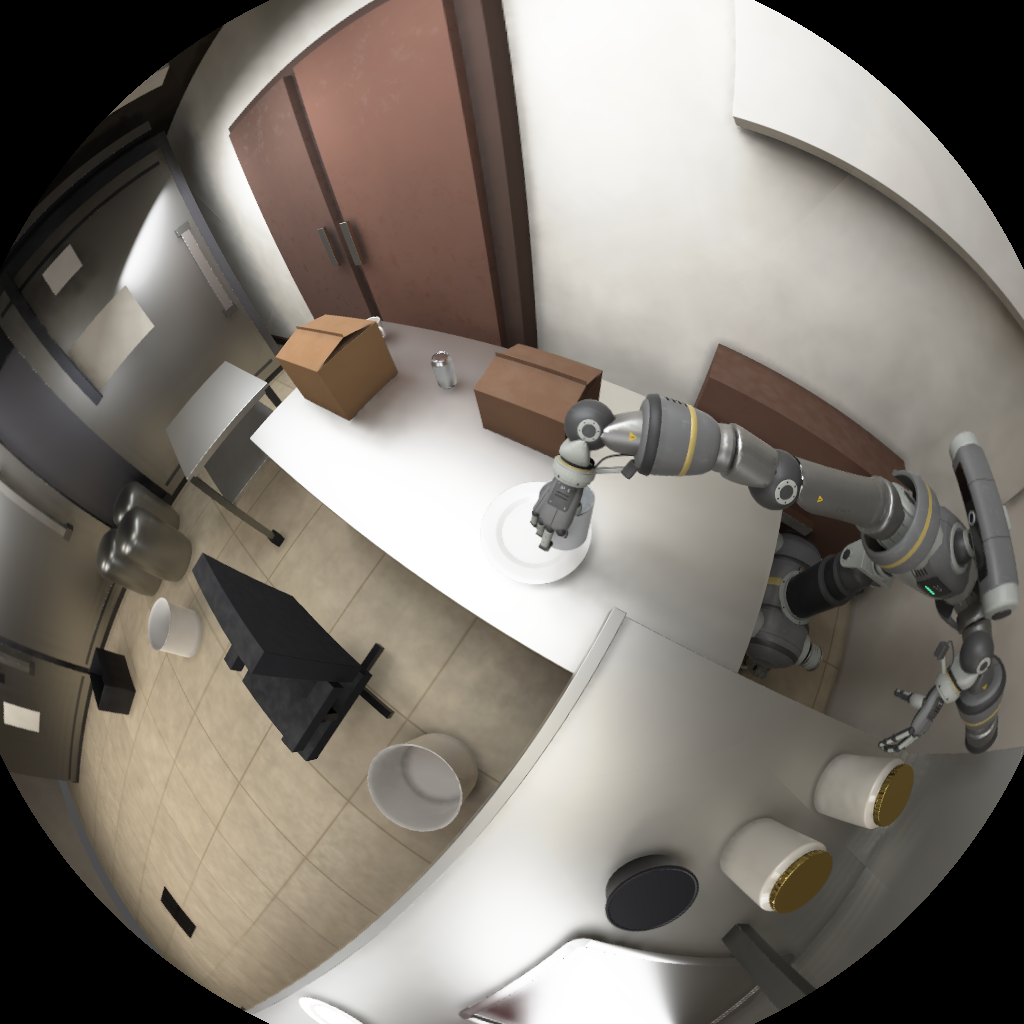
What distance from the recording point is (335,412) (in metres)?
1.06

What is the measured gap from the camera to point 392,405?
1.05m

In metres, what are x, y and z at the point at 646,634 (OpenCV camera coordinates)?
(0.270, 0.246, 0.619)

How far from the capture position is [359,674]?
96.6 centimetres

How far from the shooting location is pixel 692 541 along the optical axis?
2.444 ft

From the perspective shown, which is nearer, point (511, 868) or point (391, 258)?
point (511, 868)

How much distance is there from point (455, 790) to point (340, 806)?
66.6cm

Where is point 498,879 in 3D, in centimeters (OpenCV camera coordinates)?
(-2.7, 74.2, 40.0)

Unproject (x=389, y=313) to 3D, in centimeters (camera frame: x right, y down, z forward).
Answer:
(-65.9, -106.8, 154.2)

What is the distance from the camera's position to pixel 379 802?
910 mm

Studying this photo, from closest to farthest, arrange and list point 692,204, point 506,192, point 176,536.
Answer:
point 692,204 → point 506,192 → point 176,536

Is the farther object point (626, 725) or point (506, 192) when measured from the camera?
point (506, 192)

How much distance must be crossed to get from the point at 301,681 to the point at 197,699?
161.6cm

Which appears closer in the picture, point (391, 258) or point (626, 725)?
point (626, 725)

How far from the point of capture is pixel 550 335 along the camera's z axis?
4.482ft

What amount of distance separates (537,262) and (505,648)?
5.374 ft

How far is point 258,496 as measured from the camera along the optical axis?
6.733ft

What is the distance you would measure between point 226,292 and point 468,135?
2796mm

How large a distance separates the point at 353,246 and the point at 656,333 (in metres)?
1.40

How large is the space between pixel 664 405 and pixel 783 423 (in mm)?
766

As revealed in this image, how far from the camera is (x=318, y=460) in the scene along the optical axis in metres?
0.98

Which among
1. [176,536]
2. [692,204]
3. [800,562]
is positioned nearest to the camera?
[692,204]

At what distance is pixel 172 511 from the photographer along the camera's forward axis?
199.6 centimetres
